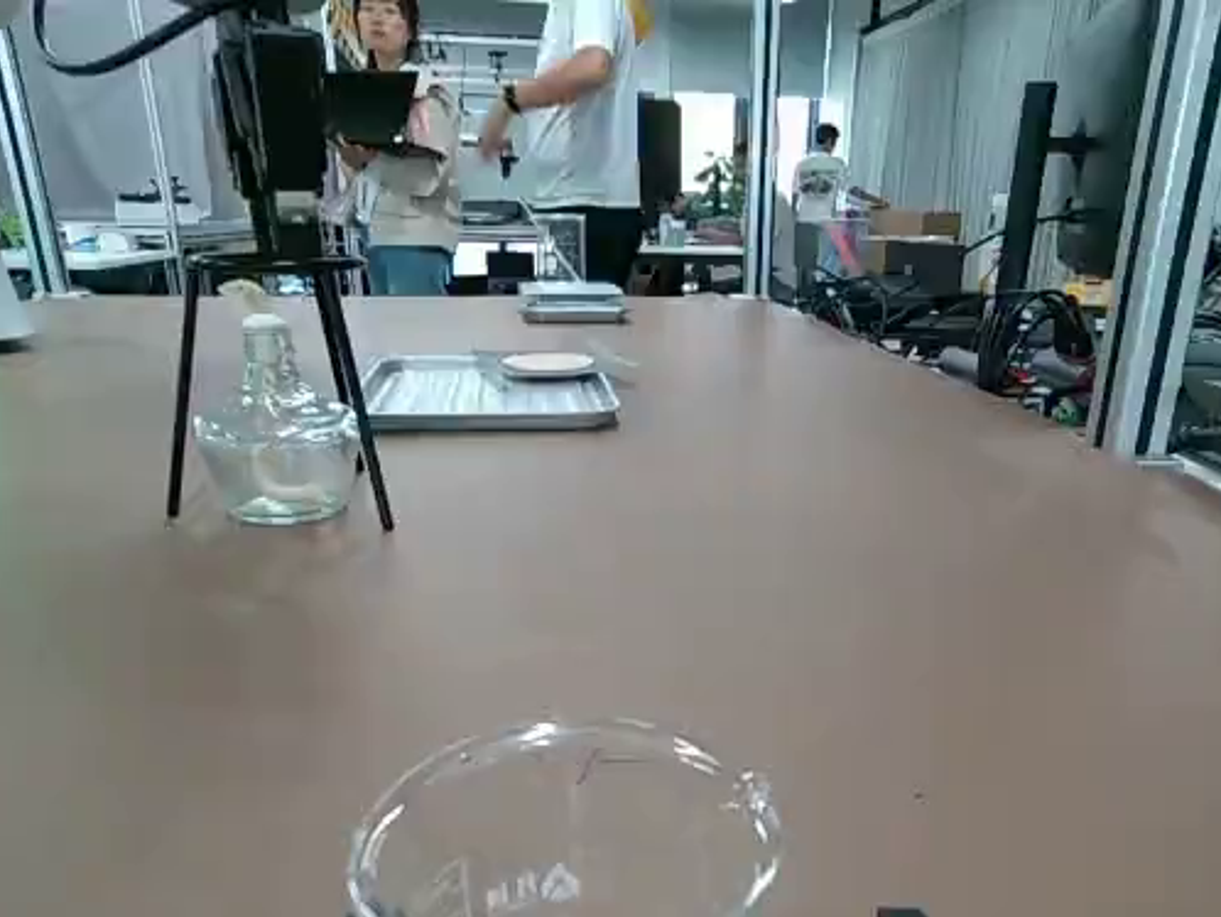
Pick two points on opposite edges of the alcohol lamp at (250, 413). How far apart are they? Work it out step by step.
Real size ≈ 6.0 cm
Edge pixels: (196, 440), (309, 386)
Apparent size = sqrt((309 - 196)^2 + (440 - 386)^2) = 125 px
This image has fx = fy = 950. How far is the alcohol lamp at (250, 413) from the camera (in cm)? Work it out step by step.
Depth = focal length * real size / apparent size = 950 * 6.0 / 125 = 45.6 cm
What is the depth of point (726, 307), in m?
1.543
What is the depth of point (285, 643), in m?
0.347
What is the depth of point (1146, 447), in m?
0.628
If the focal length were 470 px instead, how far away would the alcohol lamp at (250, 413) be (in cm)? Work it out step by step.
Depth = focal length * real size / apparent size = 470 * 6.0 / 125 = 22.6 cm
